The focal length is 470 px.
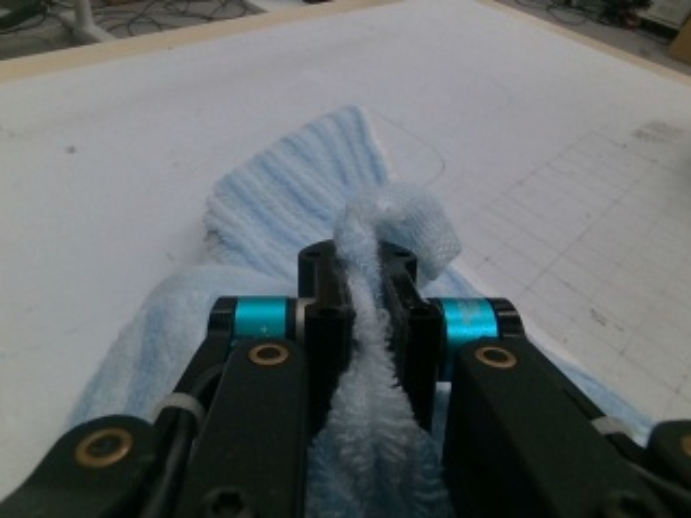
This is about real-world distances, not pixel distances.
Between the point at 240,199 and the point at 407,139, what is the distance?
0.144 meters

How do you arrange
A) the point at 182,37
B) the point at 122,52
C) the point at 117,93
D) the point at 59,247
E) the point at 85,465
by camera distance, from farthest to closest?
1. the point at 182,37
2. the point at 122,52
3. the point at 117,93
4. the point at 59,247
5. the point at 85,465

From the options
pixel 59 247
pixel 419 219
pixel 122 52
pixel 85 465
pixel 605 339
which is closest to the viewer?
pixel 85 465

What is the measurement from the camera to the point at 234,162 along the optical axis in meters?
0.264

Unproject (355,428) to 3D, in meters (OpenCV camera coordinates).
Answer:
(0.002, 0.030, 0.082)

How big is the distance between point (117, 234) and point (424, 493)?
184mm

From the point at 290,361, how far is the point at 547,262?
216 mm

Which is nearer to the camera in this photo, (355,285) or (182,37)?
(355,285)

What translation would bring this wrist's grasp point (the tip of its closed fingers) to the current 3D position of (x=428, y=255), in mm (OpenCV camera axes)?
(24, -8, 24)

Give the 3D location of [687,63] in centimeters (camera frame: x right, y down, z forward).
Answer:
(185.3, -106.5, 270.0)

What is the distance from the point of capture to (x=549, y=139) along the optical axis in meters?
0.353

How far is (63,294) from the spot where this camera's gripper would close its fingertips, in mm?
134

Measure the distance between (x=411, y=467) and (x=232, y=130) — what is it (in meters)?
0.251

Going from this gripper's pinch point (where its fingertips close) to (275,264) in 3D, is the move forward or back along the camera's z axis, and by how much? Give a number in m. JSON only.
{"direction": "forward", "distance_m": 0.084}

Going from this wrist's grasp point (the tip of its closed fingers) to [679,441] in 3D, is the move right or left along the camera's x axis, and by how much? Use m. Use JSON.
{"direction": "right", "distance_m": 0.040}

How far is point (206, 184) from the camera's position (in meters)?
0.247

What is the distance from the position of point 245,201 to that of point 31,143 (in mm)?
135

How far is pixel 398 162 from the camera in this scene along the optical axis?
0.295m

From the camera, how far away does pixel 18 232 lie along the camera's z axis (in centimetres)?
20.0

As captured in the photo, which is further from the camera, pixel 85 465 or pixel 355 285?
pixel 355 285

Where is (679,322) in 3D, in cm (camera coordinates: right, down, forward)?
(16.1, 3.1, 24.0)

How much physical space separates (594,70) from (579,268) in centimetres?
31.4

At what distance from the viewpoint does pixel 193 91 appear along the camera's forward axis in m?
0.314

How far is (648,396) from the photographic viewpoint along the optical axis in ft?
0.667

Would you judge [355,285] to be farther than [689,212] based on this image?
No

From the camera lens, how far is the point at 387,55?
1.358ft

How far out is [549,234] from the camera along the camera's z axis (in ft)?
0.889
